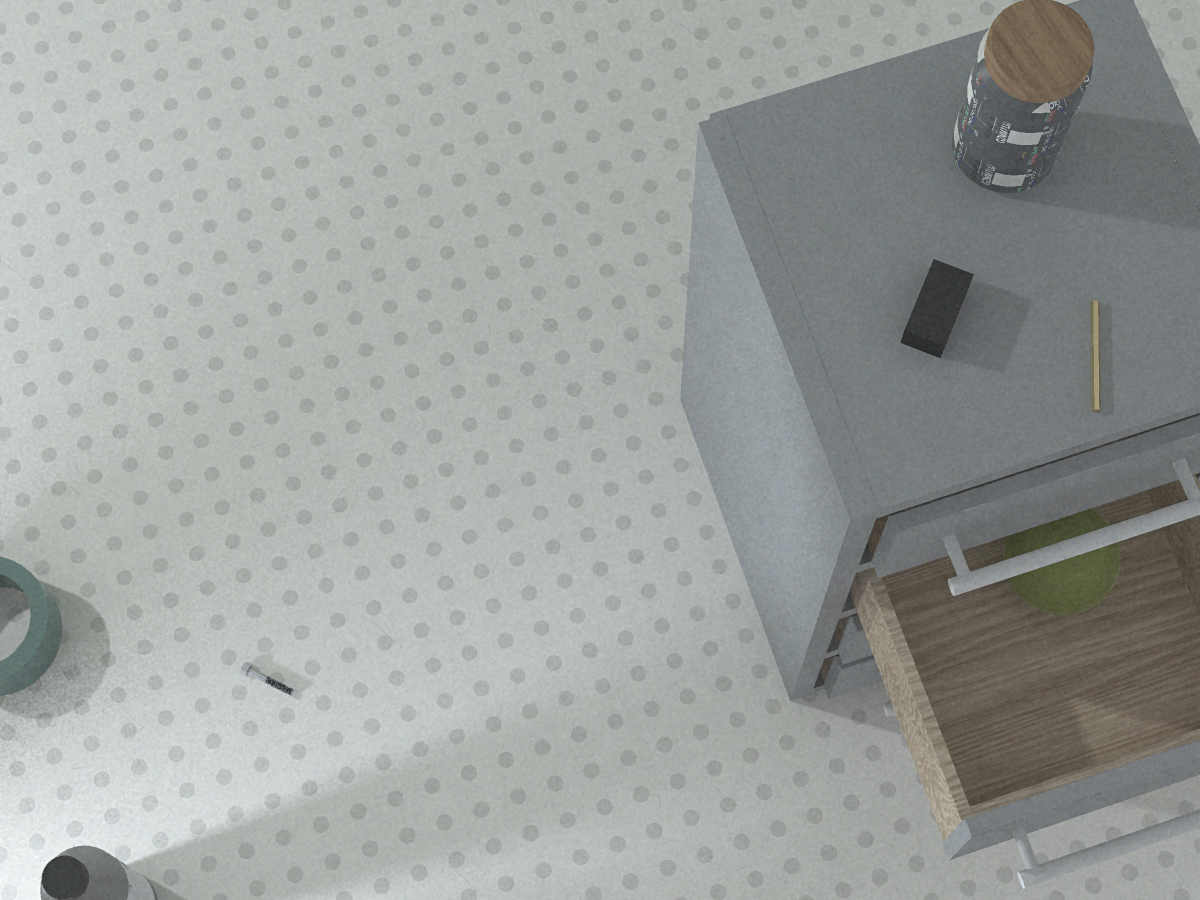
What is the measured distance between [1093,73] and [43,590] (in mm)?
896

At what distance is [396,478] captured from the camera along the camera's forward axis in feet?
6.008

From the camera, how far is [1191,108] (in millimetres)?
1925

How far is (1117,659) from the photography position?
59.37 inches

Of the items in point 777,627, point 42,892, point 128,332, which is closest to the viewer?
point 42,892

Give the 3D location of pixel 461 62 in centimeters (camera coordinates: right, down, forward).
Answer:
(-12.0, -33.5, 194.8)

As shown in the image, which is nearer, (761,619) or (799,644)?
(799,644)

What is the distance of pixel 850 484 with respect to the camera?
1.296m

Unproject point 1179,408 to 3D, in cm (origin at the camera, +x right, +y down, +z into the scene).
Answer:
(33.6, -2.4, 130.8)

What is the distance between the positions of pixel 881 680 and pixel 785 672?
0.075 metres

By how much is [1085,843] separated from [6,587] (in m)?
0.874

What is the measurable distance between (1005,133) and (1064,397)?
158 mm

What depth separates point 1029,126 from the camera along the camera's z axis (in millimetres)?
1261

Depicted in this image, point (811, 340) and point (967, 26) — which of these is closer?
point (811, 340)

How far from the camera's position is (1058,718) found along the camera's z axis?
58.90 inches

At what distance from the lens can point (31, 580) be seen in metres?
1.759

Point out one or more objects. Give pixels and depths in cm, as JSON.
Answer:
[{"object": "block", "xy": [936, 308], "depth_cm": 130.7}, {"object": "bolt", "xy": [265, 678], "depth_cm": 177.3}]

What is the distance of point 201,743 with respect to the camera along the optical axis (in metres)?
1.766
